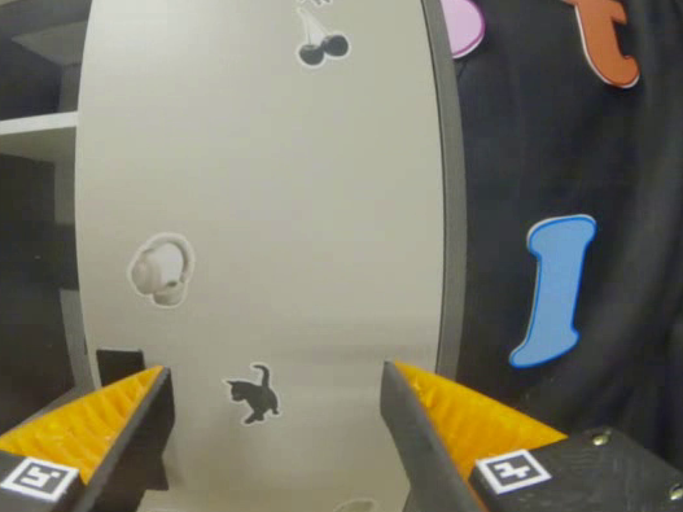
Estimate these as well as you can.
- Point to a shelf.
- (x=11, y=136)
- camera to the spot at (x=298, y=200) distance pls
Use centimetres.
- 25.9 centimeters
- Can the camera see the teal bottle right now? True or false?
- false
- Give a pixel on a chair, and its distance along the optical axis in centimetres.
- no chair in view
